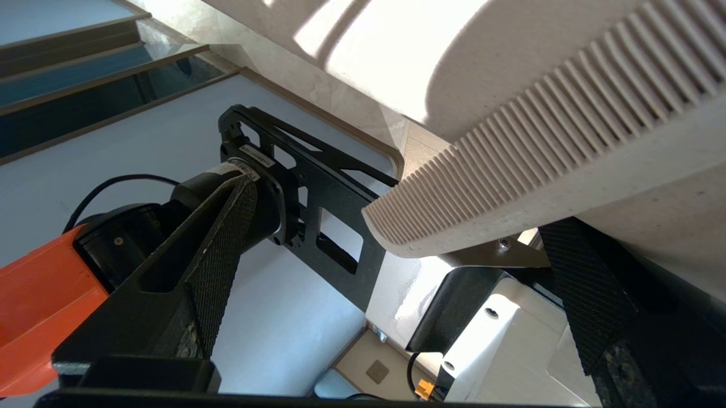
1. Please determine whether the surface at (84, 109) is closer to the camera than the white comb located at (539, 153).
no
2. The surface at (406, 339) — depth?
Approximately 0.326 meters.
3. What's the depth to the surface at (202, 28)?
1.354 meters.
4. Estimate the camera's range to the surface at (25, 335).
That's 0.219 meters.
5. The surface at (211, 95) is how far from the white comb located at (539, 153)?
Close to 1.325 meters.
6. If I'm looking through this camera, how far away is the surface at (530, 374)?
0.204 meters, roughly.
7. If I'm looking through this camera, how far away is the surface at (211, 95)?
Estimated at 1.224 meters.
8. How far does the surface at (144, 18) lie from the point of view of this shot?
Close to 1.440 meters.
